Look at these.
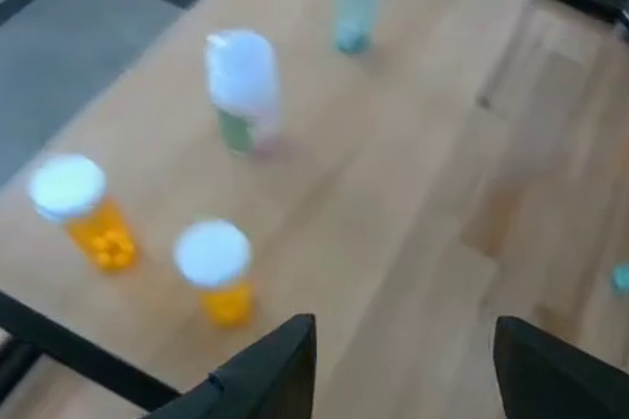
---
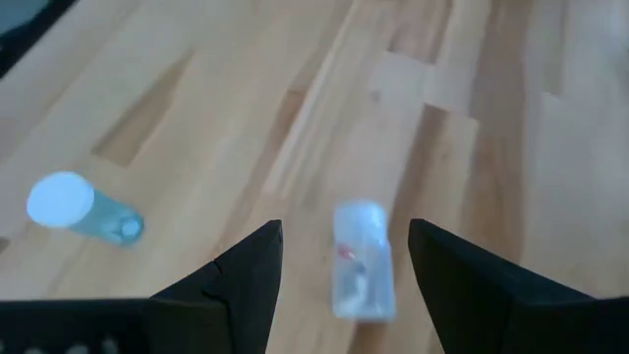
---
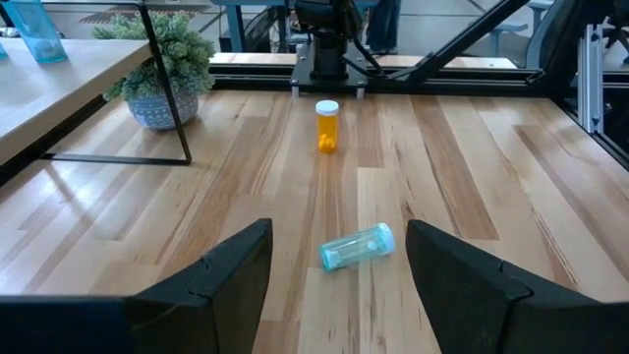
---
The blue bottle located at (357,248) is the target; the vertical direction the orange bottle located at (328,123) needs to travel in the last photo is down.
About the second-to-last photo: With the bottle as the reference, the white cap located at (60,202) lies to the left in the picture.
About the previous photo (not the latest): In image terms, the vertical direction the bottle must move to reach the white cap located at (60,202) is up.
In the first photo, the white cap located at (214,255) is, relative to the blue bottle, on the left.
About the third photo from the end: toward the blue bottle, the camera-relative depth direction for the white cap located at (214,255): farther
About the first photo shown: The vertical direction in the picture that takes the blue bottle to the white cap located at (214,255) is down.
